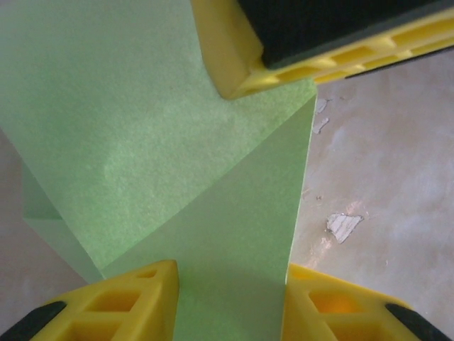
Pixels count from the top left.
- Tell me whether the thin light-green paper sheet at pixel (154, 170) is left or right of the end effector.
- left
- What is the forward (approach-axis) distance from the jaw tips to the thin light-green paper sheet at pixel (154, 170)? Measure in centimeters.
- 3.7 cm
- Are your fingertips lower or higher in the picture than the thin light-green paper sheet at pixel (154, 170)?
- lower
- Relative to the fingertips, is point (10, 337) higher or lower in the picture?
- lower
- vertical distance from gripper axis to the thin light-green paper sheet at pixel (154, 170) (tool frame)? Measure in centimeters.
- 2.1 cm up
